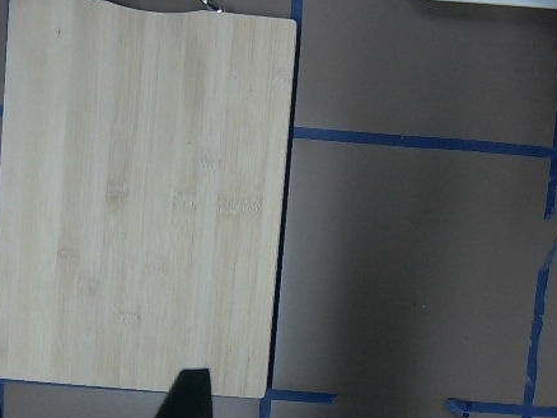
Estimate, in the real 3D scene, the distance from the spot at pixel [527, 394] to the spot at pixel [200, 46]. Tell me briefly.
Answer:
Looks like 16.8 inches.
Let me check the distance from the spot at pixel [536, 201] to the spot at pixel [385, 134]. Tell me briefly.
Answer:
Somewhere around 5.8 inches.
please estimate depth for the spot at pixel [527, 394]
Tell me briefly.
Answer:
About 20.8 inches.
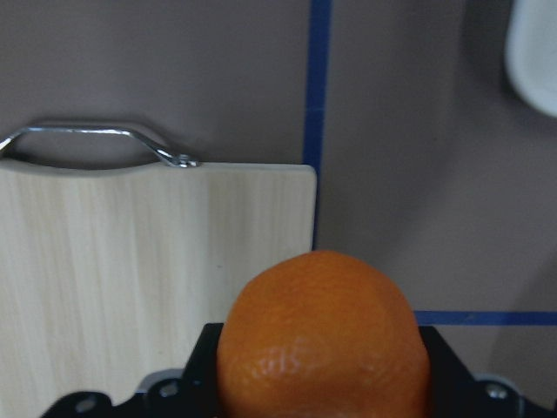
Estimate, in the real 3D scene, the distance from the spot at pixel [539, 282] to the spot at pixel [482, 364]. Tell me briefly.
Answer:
Looks like 2.5 inches.
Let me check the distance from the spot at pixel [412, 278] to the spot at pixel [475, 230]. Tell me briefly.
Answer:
Somewhere around 1.8 inches.
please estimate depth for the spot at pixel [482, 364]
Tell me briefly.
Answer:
About 10.2 inches.
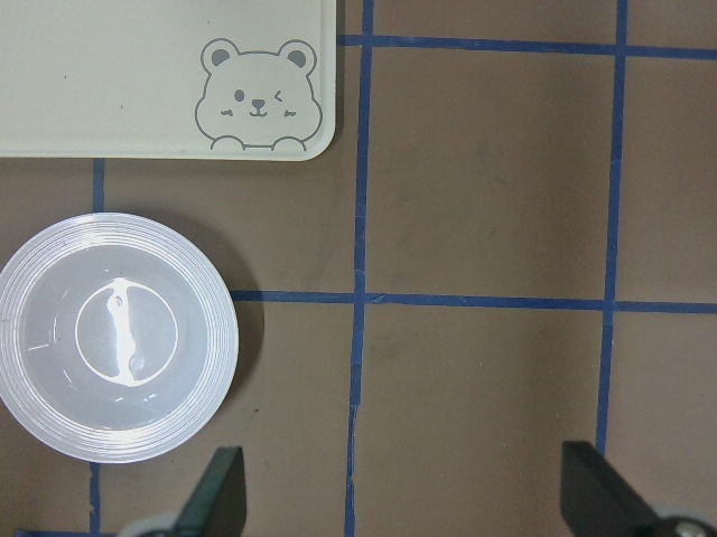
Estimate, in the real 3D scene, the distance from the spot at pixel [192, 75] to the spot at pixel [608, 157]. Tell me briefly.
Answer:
Looks like 15.6 inches.
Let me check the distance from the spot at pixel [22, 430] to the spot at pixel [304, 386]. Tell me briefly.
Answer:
Somewhere around 10.7 inches.
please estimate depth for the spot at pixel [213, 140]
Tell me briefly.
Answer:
About 18.8 inches.
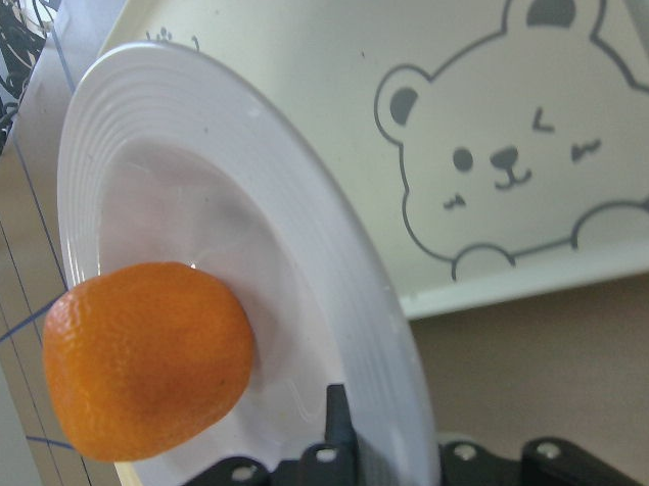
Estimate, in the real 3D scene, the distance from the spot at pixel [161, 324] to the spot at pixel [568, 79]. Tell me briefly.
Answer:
Looks like 6.6 inches.
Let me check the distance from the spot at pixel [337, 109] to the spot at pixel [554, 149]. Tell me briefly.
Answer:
Somewhere around 4.3 inches.
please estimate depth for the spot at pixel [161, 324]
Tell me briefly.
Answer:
About 6.2 inches.
